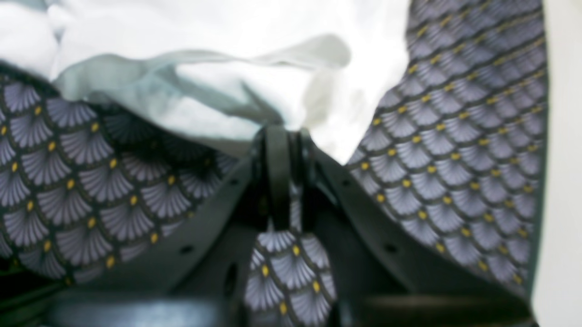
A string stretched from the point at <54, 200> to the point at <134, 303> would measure 16.8cm.
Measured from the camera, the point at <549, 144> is 22.7cm away.
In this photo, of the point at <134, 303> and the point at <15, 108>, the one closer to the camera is the point at <134, 303>.
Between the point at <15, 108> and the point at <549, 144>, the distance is 42.3cm.
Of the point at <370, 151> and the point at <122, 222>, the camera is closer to the point at <122, 222>.
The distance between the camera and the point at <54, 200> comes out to 15.2cm.
